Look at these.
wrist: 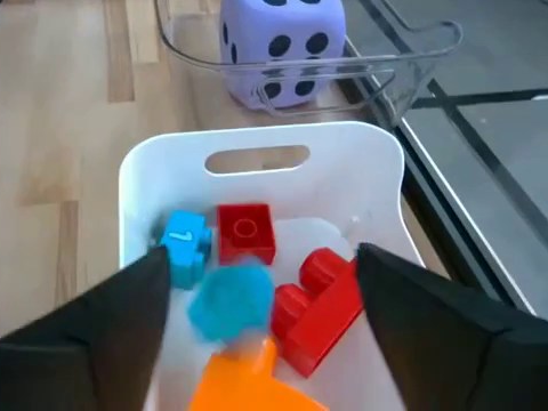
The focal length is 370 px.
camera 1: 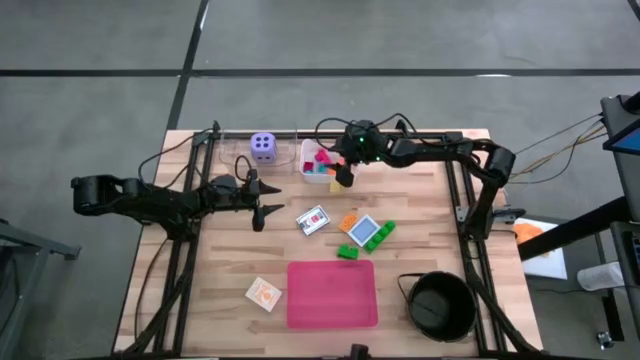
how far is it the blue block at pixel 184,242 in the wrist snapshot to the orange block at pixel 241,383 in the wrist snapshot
A straight line from the blue block at pixel 184,242 in the wrist snapshot to the orange block at pixel 241,383 in the wrist snapshot would be 74 millimeters long.
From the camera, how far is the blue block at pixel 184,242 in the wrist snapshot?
The blue block at pixel 184,242 in the wrist snapshot is at a depth of 192 millimeters.
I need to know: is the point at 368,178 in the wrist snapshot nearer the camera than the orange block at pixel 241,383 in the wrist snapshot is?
No
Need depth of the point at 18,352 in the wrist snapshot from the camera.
The point at 18,352 in the wrist snapshot sits 40 millimeters from the camera.
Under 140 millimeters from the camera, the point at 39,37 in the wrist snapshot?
No
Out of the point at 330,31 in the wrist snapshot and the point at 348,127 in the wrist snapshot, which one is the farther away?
Between the point at 330,31 in the wrist snapshot and the point at 348,127 in the wrist snapshot, the object deeper in the scene is the point at 330,31 in the wrist snapshot.
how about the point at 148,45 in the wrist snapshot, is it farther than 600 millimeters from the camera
No
